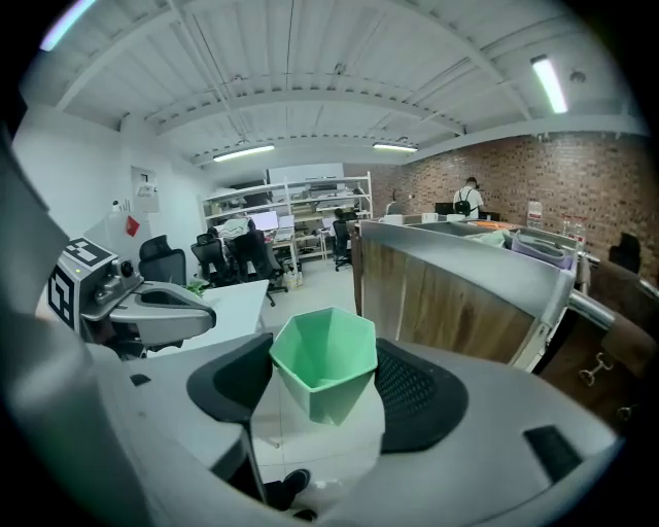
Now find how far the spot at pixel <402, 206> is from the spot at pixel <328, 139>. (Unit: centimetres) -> Straight line: 315.7 centimetres.
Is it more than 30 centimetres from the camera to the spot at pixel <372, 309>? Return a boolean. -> true
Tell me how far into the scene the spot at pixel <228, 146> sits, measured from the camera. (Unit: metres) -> Depth: 2.587 metres.
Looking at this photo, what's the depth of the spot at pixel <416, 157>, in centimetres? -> Somewhere near 355.8 centimetres.
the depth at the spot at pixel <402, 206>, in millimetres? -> Depth: 4717 millimetres.
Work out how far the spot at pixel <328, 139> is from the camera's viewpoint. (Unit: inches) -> The depth is 120.6 inches.
